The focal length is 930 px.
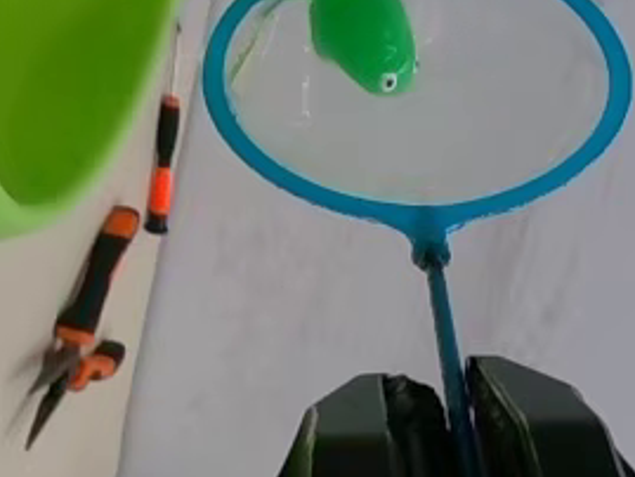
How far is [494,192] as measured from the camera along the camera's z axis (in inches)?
6.35

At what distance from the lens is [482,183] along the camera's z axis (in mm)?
162

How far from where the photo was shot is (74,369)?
0.58 metres

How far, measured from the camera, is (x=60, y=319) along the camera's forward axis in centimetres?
56.5

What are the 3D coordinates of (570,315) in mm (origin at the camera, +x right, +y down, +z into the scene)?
(190, 58, 685)

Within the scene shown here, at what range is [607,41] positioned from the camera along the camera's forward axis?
196mm

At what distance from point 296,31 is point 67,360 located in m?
0.45

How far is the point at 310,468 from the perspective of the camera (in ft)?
0.23

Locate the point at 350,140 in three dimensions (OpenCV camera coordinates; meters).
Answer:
(0.006, -0.017, 0.168)

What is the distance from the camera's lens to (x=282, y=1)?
7.26 inches

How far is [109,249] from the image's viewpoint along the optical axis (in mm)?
589

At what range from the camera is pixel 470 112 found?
172 mm

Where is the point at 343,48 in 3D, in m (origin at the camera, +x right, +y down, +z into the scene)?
(0.005, -0.036, 0.178)
